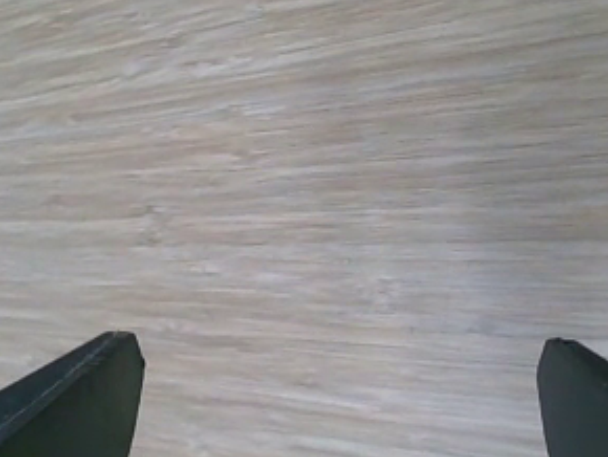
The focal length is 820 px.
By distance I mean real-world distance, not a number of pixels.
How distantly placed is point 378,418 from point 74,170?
167 millimetres

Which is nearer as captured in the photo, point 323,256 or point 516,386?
point 516,386

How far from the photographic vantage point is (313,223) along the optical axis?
278 millimetres

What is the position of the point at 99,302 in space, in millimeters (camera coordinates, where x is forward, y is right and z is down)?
(350, -86, 32)

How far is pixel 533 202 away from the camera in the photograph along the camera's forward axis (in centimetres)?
23.1

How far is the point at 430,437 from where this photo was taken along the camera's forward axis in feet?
0.857

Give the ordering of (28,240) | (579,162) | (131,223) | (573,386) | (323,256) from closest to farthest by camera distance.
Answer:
(573,386)
(579,162)
(323,256)
(131,223)
(28,240)

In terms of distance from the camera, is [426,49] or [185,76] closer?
[426,49]

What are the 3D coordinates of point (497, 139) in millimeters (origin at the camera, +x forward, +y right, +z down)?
(235, 56, -26)

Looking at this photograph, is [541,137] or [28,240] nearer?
[541,137]

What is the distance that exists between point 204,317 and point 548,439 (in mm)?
192

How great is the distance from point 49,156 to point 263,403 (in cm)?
14.4

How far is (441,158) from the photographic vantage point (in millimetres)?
246

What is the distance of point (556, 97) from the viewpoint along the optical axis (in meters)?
0.223

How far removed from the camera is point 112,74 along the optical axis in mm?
326

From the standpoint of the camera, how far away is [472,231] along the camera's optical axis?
243 millimetres

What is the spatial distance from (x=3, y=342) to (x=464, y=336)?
24.3 centimetres

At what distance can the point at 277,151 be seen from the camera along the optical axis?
283 millimetres

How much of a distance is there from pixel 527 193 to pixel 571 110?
1.04 inches

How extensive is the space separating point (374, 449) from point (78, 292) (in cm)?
15.3

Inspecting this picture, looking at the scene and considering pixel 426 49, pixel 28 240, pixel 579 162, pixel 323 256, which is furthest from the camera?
pixel 28 240

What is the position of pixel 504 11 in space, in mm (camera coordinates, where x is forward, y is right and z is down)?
(229, 56, -61)

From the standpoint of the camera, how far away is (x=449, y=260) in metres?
0.249
